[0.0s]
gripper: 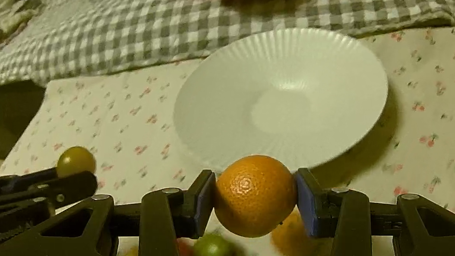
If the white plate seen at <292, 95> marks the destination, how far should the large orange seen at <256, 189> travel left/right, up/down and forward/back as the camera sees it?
Right: 4.0 centimetres, then up: 3.9 centimetres, then forward: 22.9 centimetres.

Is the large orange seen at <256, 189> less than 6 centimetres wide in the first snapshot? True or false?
True.

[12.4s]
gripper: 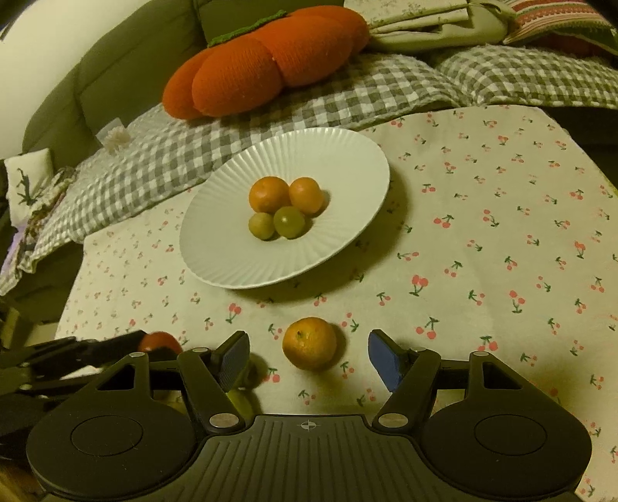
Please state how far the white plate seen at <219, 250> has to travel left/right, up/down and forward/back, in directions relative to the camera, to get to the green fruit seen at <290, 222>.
Right: 6.8 centimetres, then up: 2.3 centimetres, then back: 1.0 centimetres.

